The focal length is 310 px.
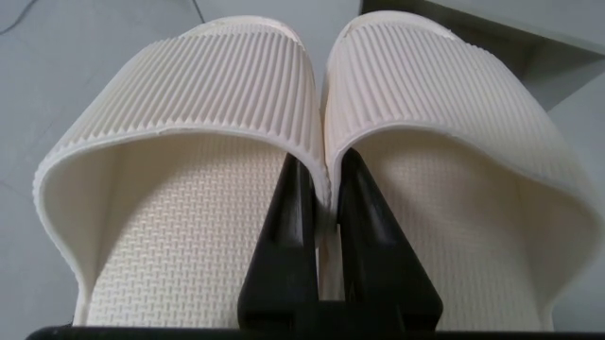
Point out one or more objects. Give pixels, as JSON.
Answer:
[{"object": "white slippers", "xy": [236, 104]}]

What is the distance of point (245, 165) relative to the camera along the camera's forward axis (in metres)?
0.16

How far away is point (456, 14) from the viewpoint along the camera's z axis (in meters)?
0.41

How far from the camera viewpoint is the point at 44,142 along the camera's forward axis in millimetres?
802
